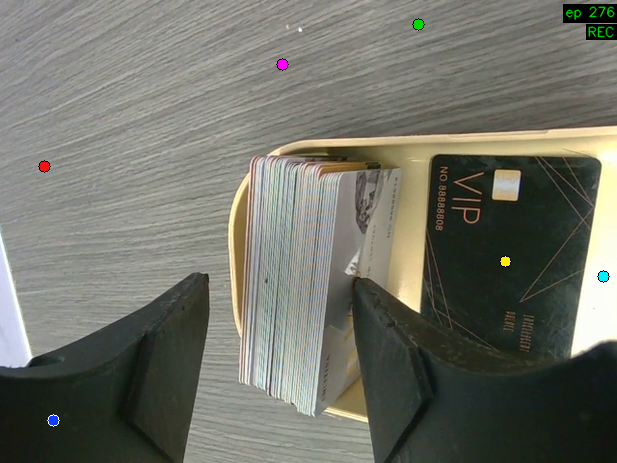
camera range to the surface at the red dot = 0.279 metres
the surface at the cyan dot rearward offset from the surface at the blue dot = 0.098 metres
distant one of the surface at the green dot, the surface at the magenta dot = the surface at the magenta dot
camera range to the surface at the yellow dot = 0.160 metres
